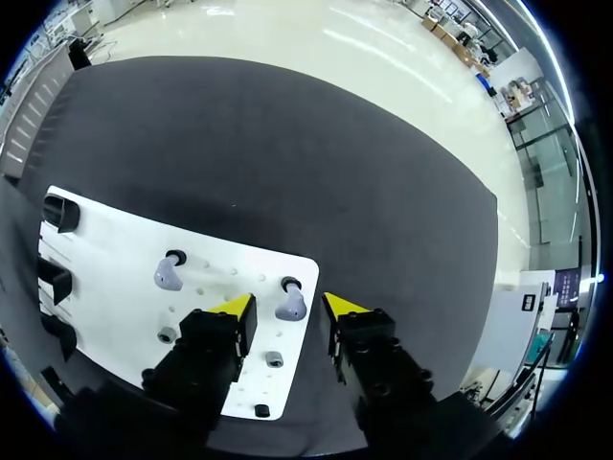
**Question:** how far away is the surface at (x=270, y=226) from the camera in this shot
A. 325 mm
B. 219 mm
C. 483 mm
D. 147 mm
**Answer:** D. 147 mm

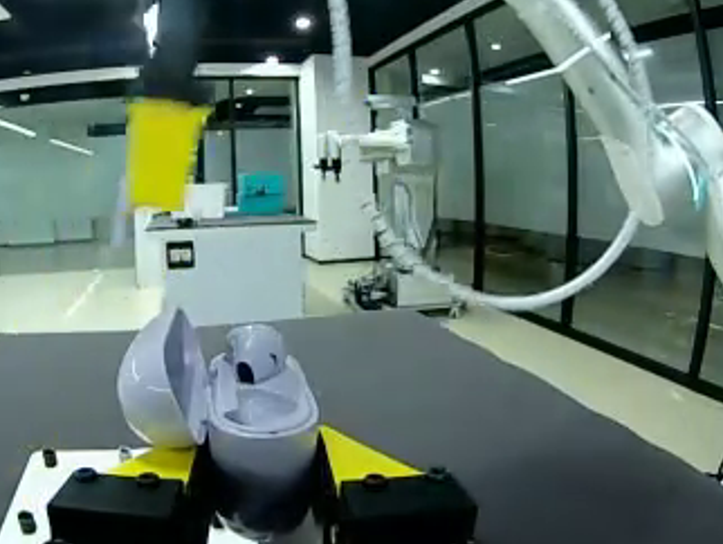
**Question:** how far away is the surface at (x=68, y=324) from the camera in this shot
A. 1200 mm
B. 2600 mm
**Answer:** B. 2600 mm

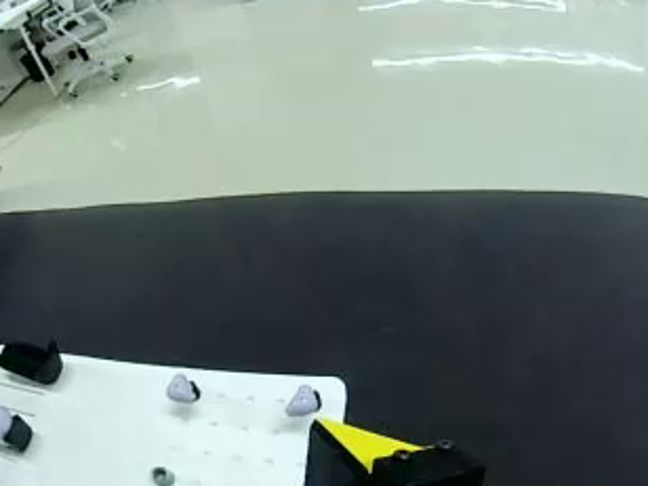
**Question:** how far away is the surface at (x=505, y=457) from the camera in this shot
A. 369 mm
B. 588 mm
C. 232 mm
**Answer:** C. 232 mm

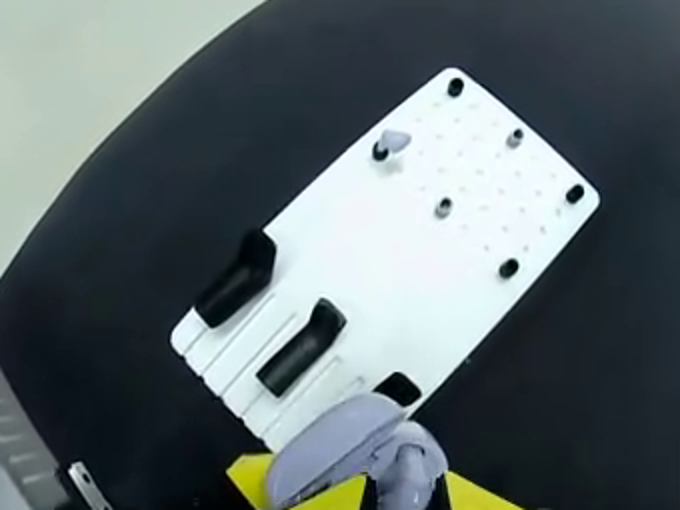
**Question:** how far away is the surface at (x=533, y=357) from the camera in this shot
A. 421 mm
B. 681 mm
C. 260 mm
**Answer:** C. 260 mm

